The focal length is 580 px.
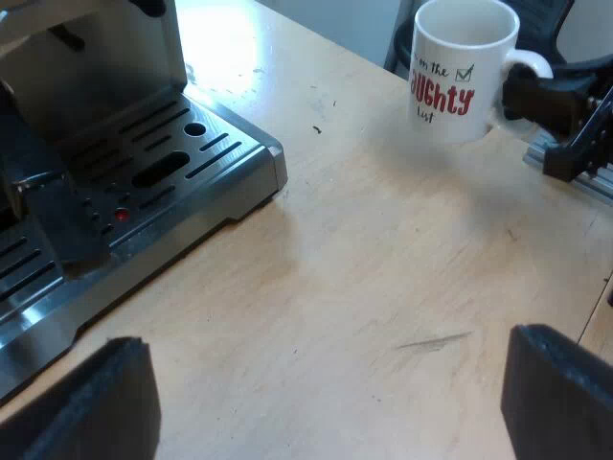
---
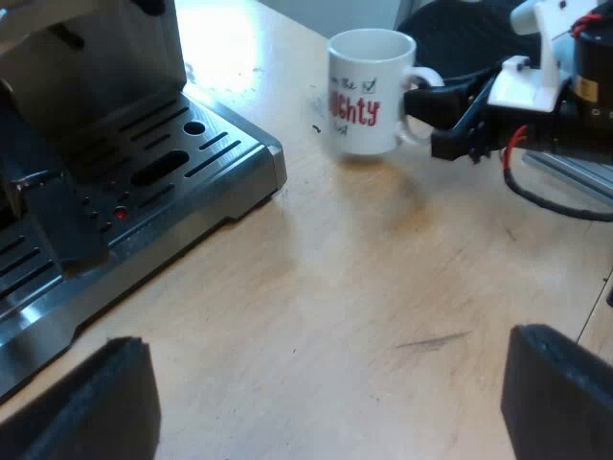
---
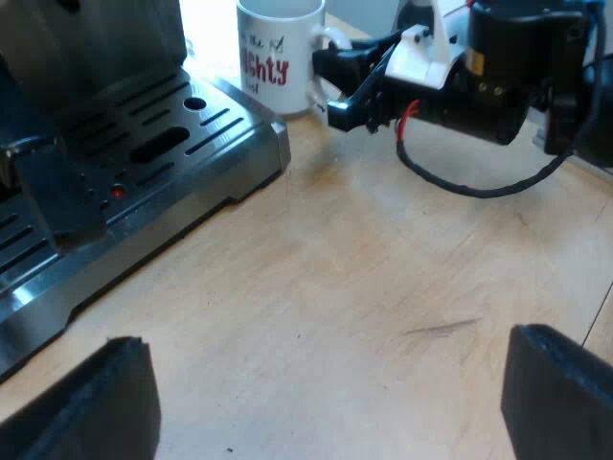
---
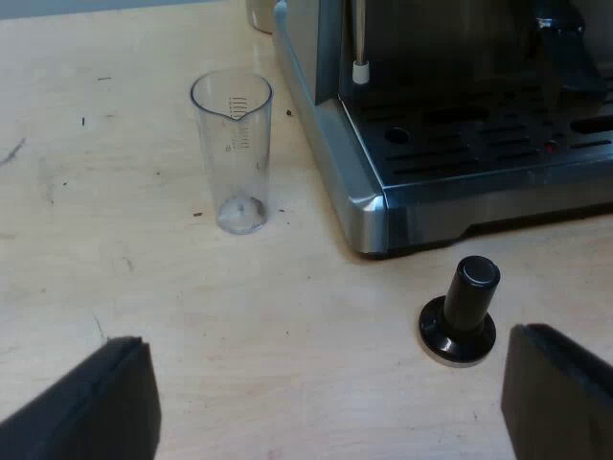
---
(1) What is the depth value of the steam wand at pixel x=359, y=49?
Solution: About 42.1 centimetres.
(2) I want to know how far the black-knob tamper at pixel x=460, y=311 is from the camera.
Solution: About 35.3 centimetres.
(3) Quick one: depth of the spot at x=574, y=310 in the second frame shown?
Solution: About 50.9 centimetres.
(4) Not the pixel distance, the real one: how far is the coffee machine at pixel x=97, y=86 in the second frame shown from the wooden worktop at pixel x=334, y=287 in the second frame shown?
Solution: About 25.2 centimetres.
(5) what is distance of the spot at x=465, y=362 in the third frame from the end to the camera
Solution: About 45.7 centimetres.
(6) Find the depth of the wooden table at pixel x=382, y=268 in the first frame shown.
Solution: About 51.2 centimetres.
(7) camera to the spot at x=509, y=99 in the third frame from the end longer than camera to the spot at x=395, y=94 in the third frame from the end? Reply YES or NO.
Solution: NO.
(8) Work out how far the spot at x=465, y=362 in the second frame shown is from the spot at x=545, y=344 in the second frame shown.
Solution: About 36.9 centimetres.
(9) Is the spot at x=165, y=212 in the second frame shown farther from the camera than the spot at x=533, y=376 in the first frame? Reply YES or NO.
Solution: YES.
